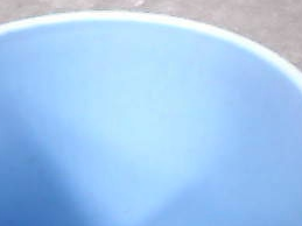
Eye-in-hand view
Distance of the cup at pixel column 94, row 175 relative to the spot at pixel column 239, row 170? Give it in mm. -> Looks like 37 millimeters.
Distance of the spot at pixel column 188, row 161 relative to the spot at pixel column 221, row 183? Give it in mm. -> Looks like 10 millimeters.
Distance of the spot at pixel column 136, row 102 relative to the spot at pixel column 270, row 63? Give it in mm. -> Looks like 33 millimeters.
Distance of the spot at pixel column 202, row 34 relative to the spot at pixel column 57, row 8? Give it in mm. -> Looks like 291 millimeters.
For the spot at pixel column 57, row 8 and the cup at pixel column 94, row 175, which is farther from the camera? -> The spot at pixel column 57, row 8 is further.
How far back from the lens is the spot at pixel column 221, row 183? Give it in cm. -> That's 11.4 centimeters.
